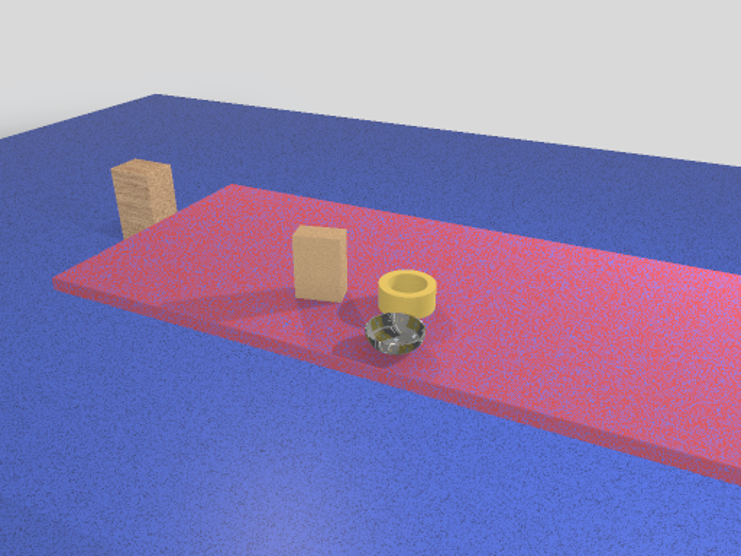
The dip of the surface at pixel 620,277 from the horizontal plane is 0°.
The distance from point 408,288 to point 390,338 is 16.7 centimetres.
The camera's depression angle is 28°.
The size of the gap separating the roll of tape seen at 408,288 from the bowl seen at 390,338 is 3.3 centimetres.
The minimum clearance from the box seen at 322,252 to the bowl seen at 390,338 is 12.2 centimetres.
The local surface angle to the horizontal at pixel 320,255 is 90°.
